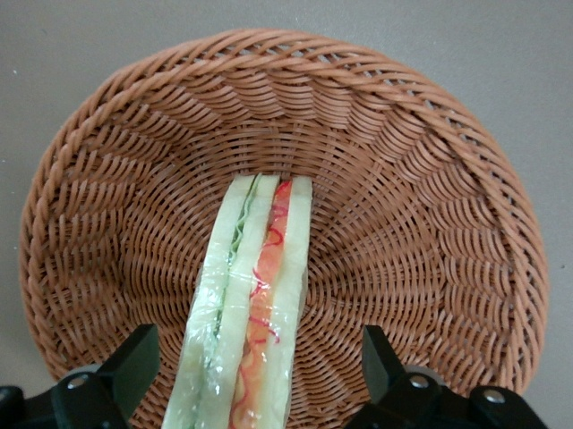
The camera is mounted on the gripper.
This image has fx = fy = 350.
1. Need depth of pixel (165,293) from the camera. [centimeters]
24.1 centimetres
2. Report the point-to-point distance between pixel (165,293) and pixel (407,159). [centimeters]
18.1 centimetres
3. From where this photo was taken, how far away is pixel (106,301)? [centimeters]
24.1 centimetres
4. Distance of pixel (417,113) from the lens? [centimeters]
15.7 centimetres
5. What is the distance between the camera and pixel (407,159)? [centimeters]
19.5 centimetres
